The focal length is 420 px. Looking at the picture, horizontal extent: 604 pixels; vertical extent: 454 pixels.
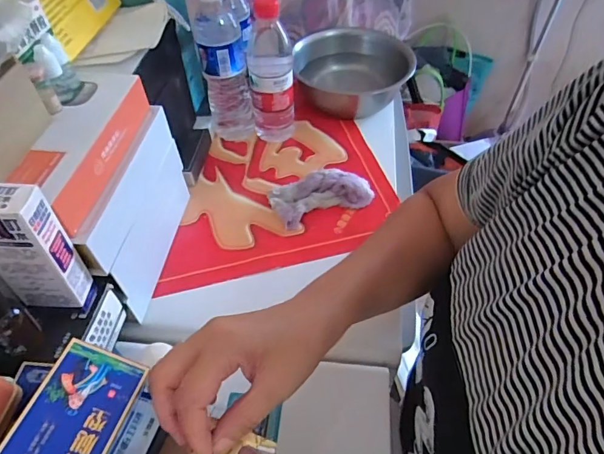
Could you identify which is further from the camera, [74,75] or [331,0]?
[331,0]

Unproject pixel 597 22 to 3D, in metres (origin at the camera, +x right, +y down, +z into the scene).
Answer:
(1.034, -0.716, 1.482)

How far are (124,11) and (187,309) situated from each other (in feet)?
1.24

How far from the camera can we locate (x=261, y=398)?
0.899ft

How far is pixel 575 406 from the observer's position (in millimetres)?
217

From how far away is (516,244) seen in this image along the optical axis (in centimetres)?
28.1

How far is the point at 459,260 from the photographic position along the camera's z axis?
330 mm

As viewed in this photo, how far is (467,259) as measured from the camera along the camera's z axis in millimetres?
323

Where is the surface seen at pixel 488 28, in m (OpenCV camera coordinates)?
(0.722, -0.769, 1.640)

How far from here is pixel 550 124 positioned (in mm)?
292

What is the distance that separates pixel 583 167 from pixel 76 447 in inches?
14.21

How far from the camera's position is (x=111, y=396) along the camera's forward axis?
29.6cm

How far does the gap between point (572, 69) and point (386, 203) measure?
148.0cm

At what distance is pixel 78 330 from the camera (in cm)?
38.2

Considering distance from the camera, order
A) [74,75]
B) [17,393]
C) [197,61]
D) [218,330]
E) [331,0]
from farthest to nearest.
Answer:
[331,0] → [197,61] → [74,75] → [17,393] → [218,330]

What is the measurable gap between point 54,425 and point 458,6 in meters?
1.77

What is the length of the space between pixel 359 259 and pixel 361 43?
0.51 m

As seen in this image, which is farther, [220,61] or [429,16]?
[429,16]

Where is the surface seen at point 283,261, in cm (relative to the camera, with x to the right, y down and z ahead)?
(-2.3, 4.3, 52.4)

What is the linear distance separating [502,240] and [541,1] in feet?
4.87

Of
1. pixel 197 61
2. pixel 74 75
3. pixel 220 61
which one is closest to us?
pixel 74 75

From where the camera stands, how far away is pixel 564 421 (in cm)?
22.0

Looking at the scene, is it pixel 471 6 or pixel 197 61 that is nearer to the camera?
pixel 197 61
